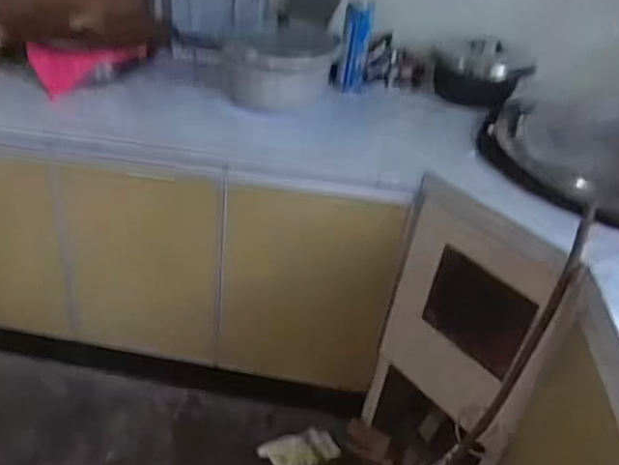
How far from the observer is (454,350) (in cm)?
137.8

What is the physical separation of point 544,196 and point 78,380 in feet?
4.25

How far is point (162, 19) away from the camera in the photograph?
1663mm

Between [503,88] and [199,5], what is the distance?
2.510 ft

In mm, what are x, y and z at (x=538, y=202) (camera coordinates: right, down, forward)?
(407, -45, 1221)

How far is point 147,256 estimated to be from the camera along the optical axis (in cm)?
200.3

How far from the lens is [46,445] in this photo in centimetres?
153.0

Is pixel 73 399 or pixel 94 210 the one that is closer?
pixel 73 399

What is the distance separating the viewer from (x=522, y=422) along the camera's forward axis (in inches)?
45.58

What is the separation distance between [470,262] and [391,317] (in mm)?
289

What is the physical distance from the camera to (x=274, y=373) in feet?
5.39

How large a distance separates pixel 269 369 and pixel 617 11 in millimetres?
1446

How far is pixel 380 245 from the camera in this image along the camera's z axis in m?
1.41

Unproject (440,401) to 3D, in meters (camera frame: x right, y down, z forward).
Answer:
(0.292, 0.391, 1.429)

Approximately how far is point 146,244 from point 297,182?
2.735 ft

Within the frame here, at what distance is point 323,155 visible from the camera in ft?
4.42

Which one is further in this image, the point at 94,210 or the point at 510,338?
the point at 94,210

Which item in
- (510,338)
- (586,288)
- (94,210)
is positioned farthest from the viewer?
(94,210)

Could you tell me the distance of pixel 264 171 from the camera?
1344 mm

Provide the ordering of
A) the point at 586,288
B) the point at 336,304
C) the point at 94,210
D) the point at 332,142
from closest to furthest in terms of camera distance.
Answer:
1. the point at 586,288
2. the point at 332,142
3. the point at 336,304
4. the point at 94,210

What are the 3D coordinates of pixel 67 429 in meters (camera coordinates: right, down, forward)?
(-0.671, 0.544, 1.582)

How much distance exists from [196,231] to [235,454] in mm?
785
